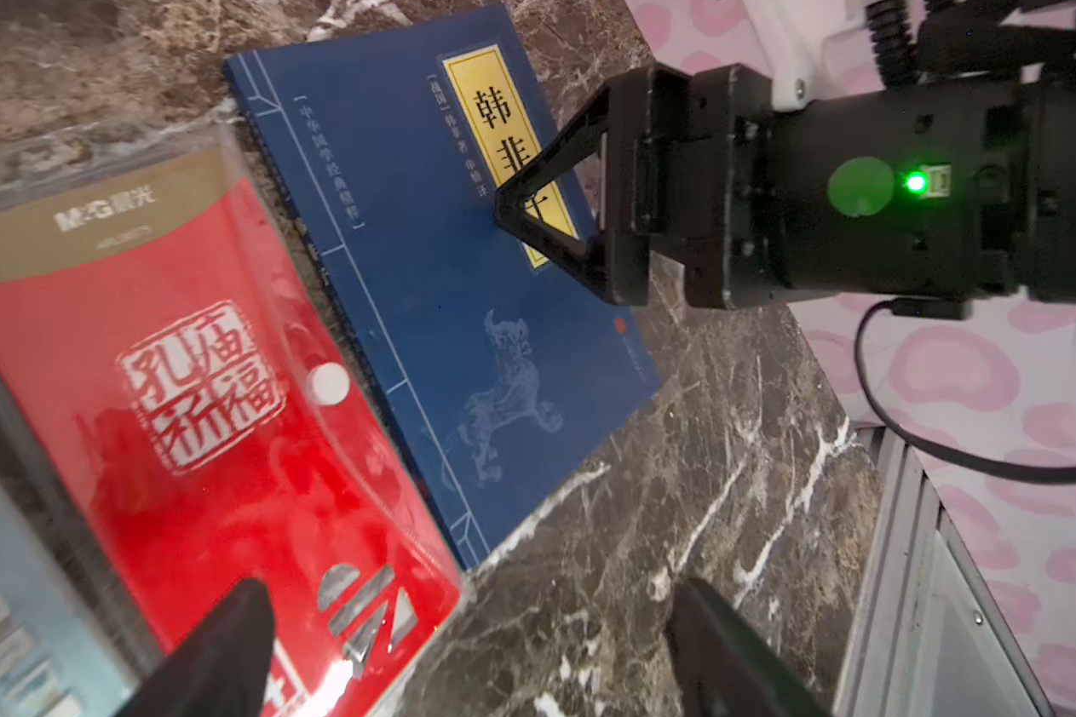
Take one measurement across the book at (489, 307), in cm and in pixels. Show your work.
Real size ≈ 18.7 cm
Opposite edges: (363, 36), (567, 476)
Size in the image = √((567 − 363)² + (476 − 36)²) = 485 px
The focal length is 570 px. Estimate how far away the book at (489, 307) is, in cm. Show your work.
Distance from the camera = focal length × real size ÷ size in the image = 570 × 18.7 ÷ 485 = 22.0 cm
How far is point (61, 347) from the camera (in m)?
0.15
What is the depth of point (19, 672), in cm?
12.2
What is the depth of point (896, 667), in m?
0.36
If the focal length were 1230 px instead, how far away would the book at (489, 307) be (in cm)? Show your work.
Distance from the camera = focal length × real size ÷ size in the image = 1230 × 18.7 ÷ 485 = 47.4 cm
